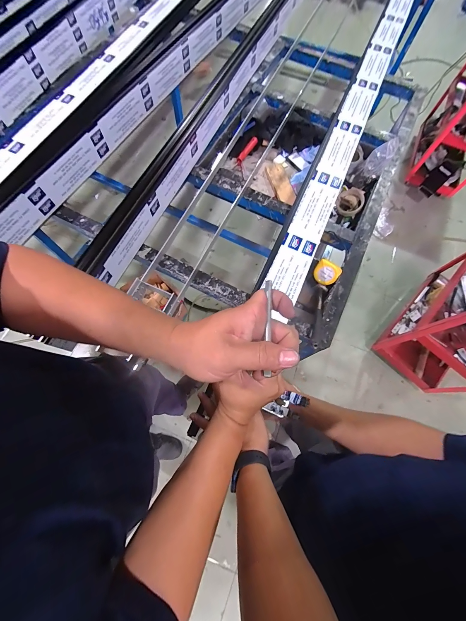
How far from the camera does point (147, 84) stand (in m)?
0.820

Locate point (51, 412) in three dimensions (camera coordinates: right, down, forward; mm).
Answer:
(-183, 103, 247)

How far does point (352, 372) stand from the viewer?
4.771ft

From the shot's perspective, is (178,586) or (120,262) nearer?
(178,586)

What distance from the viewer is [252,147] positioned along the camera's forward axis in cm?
94.2

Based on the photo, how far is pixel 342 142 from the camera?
0.801 meters

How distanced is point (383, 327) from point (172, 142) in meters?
1.492

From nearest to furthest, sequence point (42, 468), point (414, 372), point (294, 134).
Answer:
point (42, 468), point (294, 134), point (414, 372)

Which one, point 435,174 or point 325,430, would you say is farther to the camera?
point 435,174

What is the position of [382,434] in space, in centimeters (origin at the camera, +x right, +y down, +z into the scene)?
(29.6, 24.5, 48.4)

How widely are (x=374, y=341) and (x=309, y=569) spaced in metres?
1.484

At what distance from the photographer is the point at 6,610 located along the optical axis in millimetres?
154

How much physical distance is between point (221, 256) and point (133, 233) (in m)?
1.102

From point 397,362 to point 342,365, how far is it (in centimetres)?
28.6

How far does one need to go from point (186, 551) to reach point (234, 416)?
0.156 m

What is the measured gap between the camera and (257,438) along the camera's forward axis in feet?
1.287

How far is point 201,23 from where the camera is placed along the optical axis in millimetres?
943

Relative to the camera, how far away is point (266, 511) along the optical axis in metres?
0.286

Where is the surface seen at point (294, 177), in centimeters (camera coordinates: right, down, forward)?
(23.0, -49.3, 91.1)

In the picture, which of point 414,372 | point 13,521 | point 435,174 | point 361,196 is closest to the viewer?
point 13,521

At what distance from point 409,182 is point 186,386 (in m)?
2.215

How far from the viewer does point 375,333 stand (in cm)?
150.5

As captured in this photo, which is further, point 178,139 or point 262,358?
point 178,139
